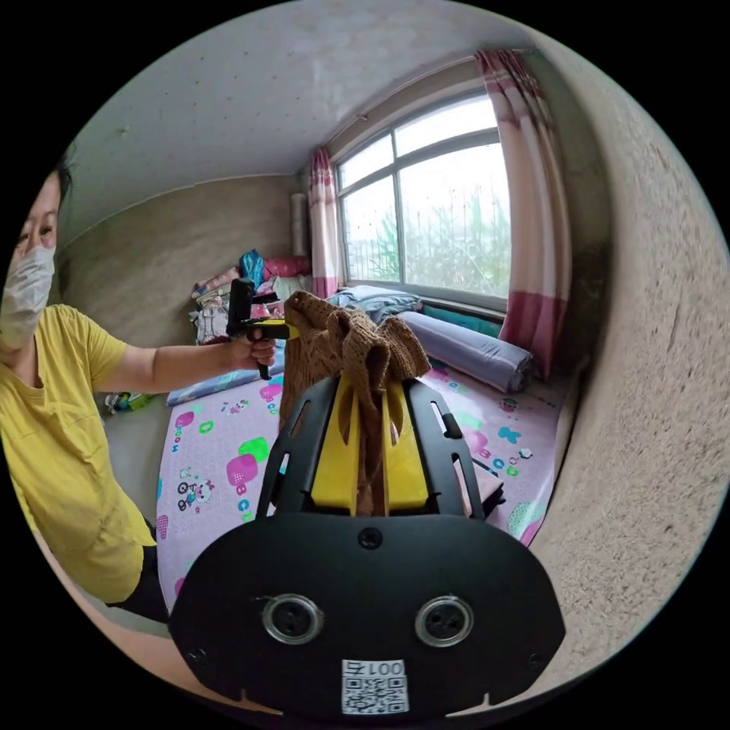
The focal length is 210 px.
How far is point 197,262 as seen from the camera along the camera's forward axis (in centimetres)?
248.7

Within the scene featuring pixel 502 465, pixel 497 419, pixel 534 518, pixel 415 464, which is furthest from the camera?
pixel 497 419

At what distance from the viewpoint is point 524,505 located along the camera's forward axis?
477 mm

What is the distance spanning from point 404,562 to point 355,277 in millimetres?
3292

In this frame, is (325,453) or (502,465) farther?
(502,465)

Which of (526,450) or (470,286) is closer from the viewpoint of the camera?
(526,450)

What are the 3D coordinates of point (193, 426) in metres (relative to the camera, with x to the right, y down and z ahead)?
(-0.916, 0.288, 0.886)

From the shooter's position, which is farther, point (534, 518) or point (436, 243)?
point (436, 243)

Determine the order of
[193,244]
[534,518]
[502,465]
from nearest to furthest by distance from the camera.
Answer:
[534,518]
[502,465]
[193,244]

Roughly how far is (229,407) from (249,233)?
3253 mm

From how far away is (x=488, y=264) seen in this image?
145.2 centimetres

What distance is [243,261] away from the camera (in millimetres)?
2516

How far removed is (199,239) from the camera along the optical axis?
2361 millimetres

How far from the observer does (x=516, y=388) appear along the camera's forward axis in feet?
3.053

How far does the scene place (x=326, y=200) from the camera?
2.343 m

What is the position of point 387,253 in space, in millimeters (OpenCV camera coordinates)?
(238, -1409, 2321)

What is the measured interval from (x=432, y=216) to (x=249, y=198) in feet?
9.936

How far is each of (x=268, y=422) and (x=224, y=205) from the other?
3713 millimetres

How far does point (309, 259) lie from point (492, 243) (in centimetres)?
281.9

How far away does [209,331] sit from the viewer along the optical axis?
77.63 inches

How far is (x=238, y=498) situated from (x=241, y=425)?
41.4 centimetres

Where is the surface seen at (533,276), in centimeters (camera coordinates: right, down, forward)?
(91.5, -52.6, 89.6)

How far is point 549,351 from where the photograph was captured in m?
0.928
